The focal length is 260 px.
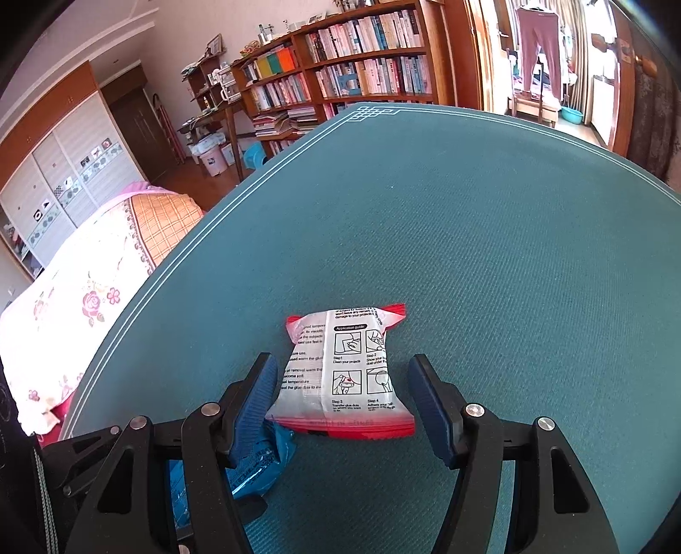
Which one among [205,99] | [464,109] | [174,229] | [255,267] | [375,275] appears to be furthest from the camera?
[205,99]

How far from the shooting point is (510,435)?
6.2 cm

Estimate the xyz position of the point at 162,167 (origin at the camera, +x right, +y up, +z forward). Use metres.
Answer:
(-3.205, 2.180, 3.529)

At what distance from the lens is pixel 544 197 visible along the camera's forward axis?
0.164 m

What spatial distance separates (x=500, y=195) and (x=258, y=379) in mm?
215

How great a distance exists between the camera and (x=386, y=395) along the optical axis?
0.326 ft

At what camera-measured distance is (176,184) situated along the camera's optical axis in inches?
115.59

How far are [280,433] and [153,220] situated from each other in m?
1.330

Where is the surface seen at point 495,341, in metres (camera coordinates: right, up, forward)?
(0.082, -0.027, 0.120)

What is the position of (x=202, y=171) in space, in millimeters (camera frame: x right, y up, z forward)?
(-1716, 1446, 2690)

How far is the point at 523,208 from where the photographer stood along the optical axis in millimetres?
164

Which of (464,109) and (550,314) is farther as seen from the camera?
(464,109)

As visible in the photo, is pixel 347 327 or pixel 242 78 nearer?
pixel 347 327

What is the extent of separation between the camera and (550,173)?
17.8 cm

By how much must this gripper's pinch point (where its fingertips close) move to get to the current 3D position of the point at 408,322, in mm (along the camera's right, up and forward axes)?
(36, 18, 12)

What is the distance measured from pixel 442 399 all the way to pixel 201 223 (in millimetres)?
313

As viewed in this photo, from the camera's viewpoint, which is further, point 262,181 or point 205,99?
point 205,99

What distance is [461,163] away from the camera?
0.216 metres

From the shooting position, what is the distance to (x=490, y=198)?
179mm

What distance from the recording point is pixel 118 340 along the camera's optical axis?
209mm

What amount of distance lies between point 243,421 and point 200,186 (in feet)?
10.153

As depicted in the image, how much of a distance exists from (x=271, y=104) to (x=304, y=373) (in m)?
2.139

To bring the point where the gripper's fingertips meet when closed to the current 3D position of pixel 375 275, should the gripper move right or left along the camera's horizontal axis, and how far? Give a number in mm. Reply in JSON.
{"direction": "right", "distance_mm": 21}

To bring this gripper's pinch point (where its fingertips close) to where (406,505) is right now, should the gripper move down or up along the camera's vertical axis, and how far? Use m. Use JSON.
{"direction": "down", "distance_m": 0.060}

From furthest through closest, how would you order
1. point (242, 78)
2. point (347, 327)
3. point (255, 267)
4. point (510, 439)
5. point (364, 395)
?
point (242, 78) → point (255, 267) → point (347, 327) → point (364, 395) → point (510, 439)

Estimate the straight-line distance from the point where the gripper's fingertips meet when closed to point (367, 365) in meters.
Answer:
0.023

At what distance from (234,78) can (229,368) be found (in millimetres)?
2326
